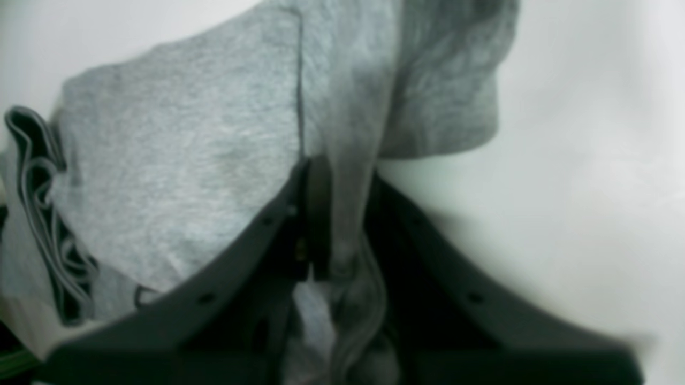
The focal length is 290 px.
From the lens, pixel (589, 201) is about 3.4 inches away.
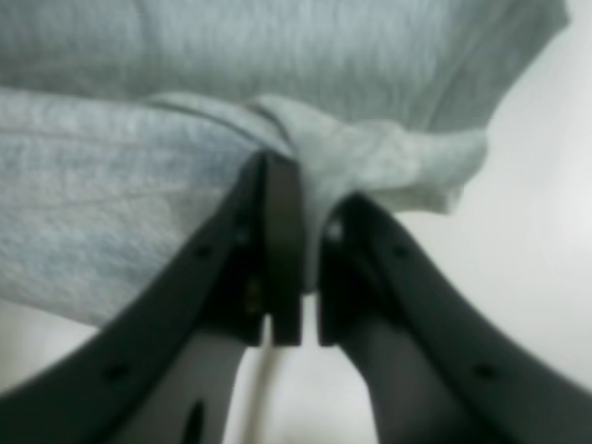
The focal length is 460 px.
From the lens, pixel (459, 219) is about 7.0 inches away.
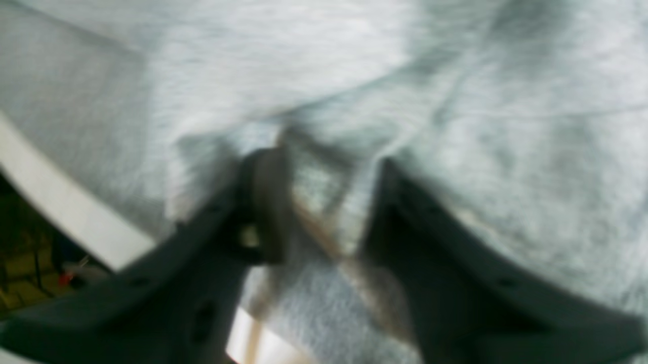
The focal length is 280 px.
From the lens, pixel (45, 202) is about 8.5 inches away.
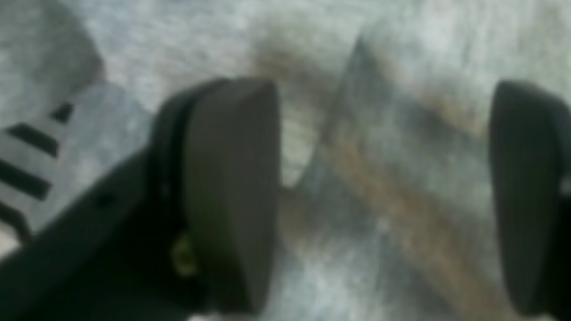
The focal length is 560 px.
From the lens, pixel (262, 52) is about 5.7 inches away.
